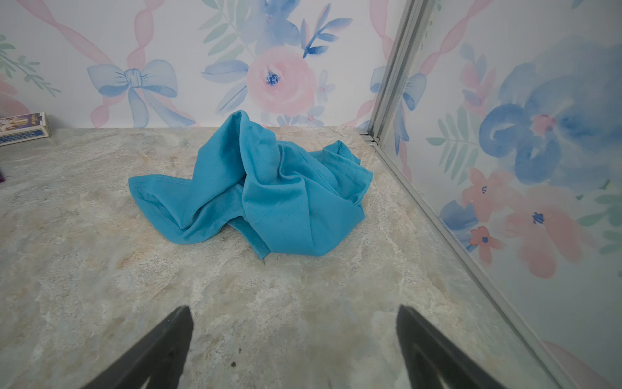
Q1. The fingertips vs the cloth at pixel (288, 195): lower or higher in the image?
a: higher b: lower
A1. b: lower

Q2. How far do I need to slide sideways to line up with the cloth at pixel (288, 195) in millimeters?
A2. 4 millimetres to the left

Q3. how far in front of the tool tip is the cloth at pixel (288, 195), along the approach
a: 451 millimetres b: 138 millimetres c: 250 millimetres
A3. b: 138 millimetres

